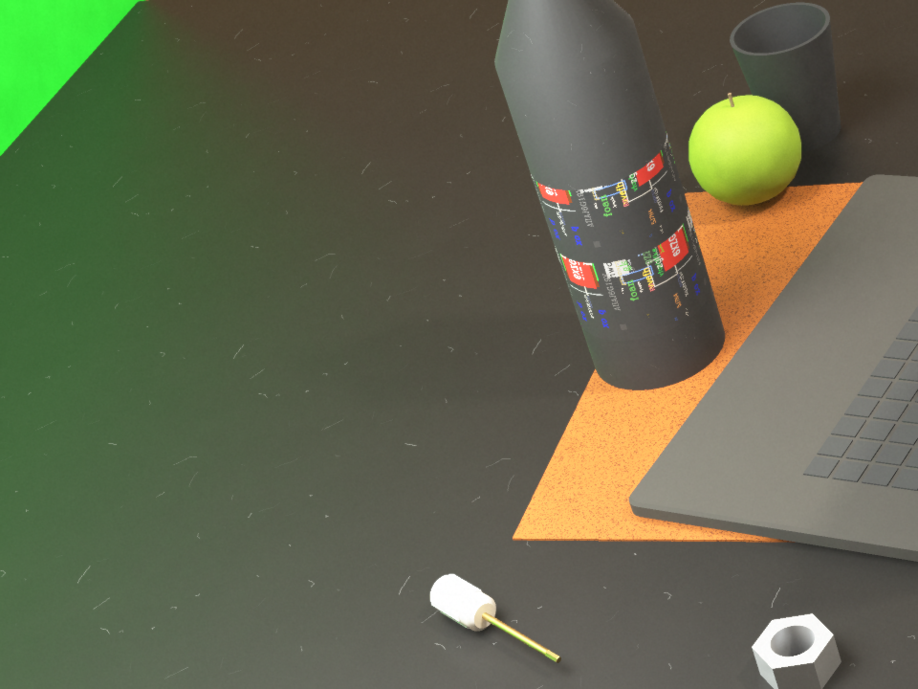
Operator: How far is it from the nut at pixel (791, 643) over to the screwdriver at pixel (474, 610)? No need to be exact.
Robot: roughly 0.2 m
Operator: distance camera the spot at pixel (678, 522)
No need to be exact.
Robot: Around 1.5 m.
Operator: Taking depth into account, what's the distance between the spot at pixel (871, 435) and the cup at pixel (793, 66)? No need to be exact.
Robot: 0.4 m or so.
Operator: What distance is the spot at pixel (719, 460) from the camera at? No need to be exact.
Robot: 1.5 m, roughly.
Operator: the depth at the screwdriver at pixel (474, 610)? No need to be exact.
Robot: Looks like 1.4 m.
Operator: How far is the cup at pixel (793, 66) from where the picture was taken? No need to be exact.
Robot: Approximately 1.7 m.
